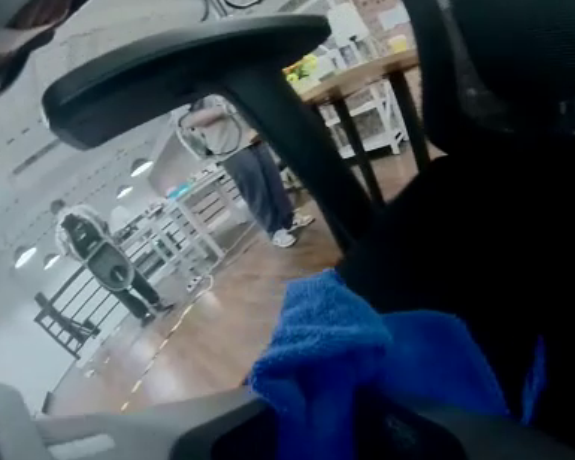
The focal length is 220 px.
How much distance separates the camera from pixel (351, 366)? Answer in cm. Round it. Roughly 8cm.
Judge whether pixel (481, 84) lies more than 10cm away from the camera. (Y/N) Y.
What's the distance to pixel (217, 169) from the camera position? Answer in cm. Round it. Roughly 248cm.
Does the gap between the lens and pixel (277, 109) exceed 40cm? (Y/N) N.
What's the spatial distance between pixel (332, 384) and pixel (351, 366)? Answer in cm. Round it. Roughly 1cm.
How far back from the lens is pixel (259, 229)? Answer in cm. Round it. Roughly 248cm.
